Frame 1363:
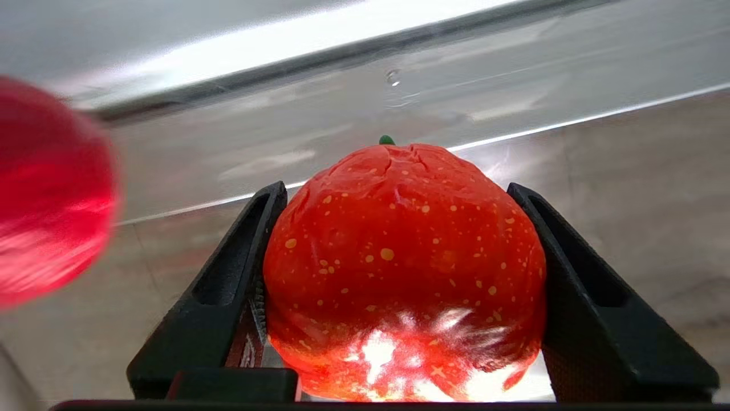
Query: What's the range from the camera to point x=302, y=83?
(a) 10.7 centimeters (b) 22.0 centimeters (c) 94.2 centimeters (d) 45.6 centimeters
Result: b
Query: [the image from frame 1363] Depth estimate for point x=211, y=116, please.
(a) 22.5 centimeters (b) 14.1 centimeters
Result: a
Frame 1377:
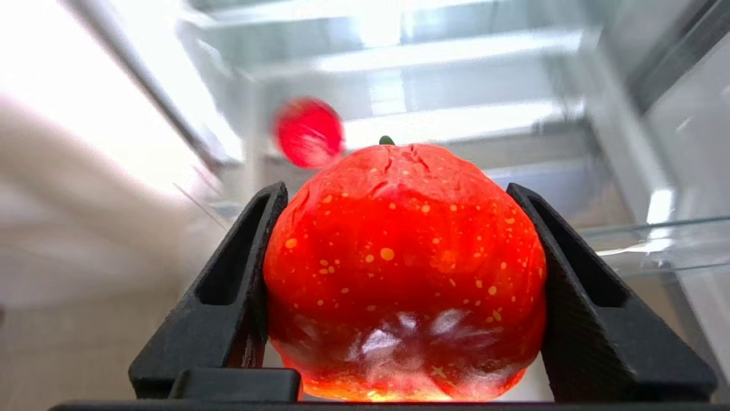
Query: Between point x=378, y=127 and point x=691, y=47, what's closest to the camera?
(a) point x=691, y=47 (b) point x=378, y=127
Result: a
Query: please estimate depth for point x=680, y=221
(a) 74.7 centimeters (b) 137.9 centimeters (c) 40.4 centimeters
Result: c
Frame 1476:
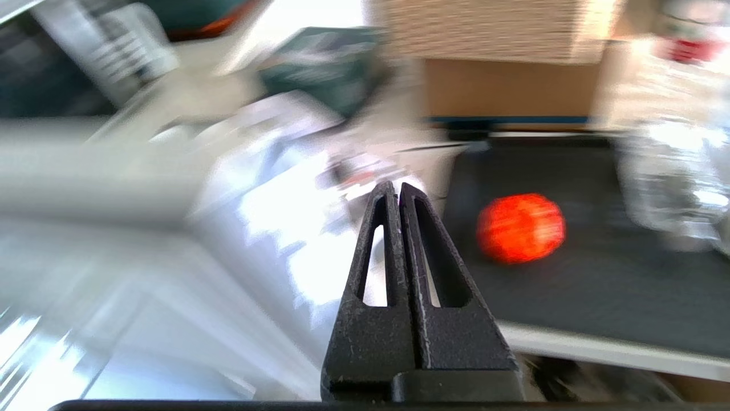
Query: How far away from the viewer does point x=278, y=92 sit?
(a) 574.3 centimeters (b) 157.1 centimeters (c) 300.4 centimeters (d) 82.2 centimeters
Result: d
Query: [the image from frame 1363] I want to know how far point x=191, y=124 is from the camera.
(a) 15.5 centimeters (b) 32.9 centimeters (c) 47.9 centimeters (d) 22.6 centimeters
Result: d
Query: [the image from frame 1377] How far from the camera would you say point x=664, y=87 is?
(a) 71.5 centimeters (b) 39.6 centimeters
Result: b
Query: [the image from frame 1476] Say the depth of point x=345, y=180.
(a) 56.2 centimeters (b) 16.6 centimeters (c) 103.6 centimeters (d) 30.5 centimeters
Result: a
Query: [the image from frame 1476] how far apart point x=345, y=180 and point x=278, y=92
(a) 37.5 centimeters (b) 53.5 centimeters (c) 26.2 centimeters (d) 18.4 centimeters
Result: a
